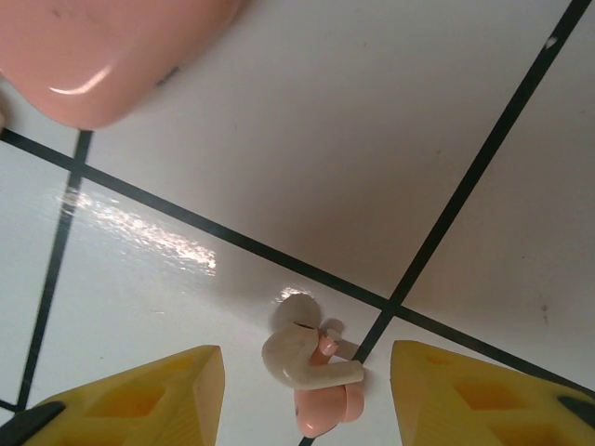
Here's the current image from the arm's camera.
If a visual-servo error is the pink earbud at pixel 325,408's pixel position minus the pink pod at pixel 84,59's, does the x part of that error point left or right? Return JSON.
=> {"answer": "right"}
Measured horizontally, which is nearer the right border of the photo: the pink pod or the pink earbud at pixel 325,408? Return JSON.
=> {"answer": "the pink earbud"}
